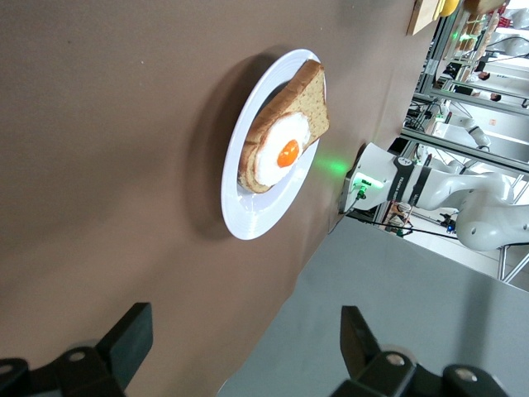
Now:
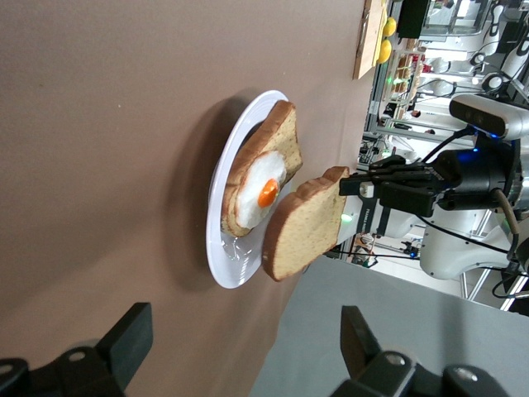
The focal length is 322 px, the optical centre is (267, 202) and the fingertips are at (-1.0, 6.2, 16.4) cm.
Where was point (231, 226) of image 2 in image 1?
[249, 182]
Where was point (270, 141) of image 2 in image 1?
[294, 102]
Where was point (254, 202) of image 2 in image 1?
[274, 161]
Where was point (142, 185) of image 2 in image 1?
[163, 137]
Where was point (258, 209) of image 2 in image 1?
[277, 168]
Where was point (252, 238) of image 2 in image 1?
[271, 195]
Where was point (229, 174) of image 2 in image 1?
[248, 132]
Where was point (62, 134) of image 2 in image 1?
[88, 87]
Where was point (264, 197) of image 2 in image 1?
[283, 157]
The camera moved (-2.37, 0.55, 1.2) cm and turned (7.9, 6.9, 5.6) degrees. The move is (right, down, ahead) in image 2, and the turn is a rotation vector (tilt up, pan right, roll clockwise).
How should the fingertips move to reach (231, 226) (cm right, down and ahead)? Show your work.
Match in image 1: (249, 182)
Lens distortion: small
With the camera's turn undone = (249, 182) rotated by (-7.9, -6.9, -5.6) degrees = (210, 230)
Shift in x = 210 - 231 = -21 px
Pixels from centre = 210 - 267 = -57 px
Depth = (focal length × move right - pixels from centre × move ahead) / shift = (322 × (-2.37) - (-57) × 1.2) / (-21) = (-763.14 - (-68.4)) / (-21) = -694.74 / (-21) = 33.1 cm
Right of the camera = (x - centre x) × depth / focal length = (231 - 267) × 33.1 / 322 = -3.7 cm
Down from the camera = (y - centre y) × depth / focal length = (226 - 202) × 33.1 / 322 = 2.5 cm
Offset = (right, down, depth) - fingertips = (-3.7, 2.5, 33.1) - (-1.0, 6.2, 16.4) = (-2.7, -3.7, 16.7) cm
Between the fingers? no
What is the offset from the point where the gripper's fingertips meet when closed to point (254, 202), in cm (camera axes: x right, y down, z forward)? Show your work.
Match in image 1: (274, 161)
Lens distortion: small
With the camera's turn undone = (274, 161) rotated by (-7.9, -6.9, -5.6) degrees = (233, 207)
Shift in x = 233 - 254 = -21 px
Pixels from centre = 233 - 267 = -34 px
Depth = (focal length × move right - pixels from centre × move ahead) / shift = (322 × (-2.37) - (-34) × 1.2) / (-21) = (-763.14 - (-40.8)) / (-21) = -722.34 / (-21) = 34.4 cm
Right of the camera = (x - centre x) × depth / focal length = (254 - 267) × 34.4 / 322 = -1.4 cm
Down from the camera = (y - centre y) × depth / focal length = (202 - 202) × 34.4 / 322 = 0.0 cm
Offset = (right, down, depth) - fingertips = (-1.4, 0.0, 34.4) - (-1.0, 6.2, 16.4) = (-0.4, -6.2, 18.0) cm
Between the fingers? no
